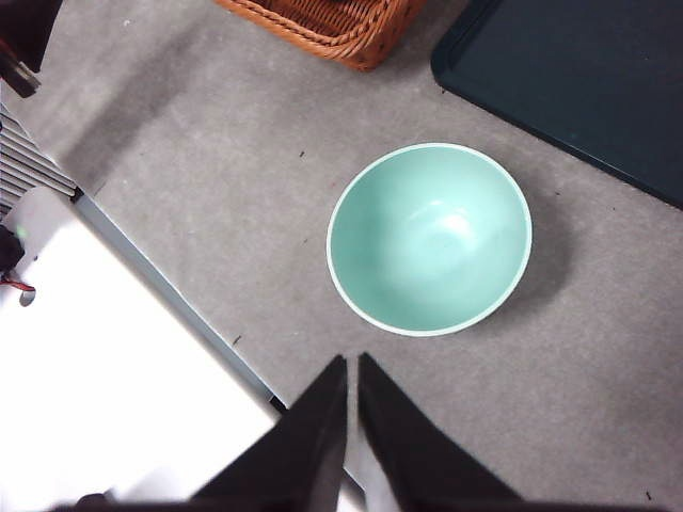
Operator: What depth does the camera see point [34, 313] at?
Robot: 0.439 m.
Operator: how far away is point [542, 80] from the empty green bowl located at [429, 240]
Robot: 0.141 m.
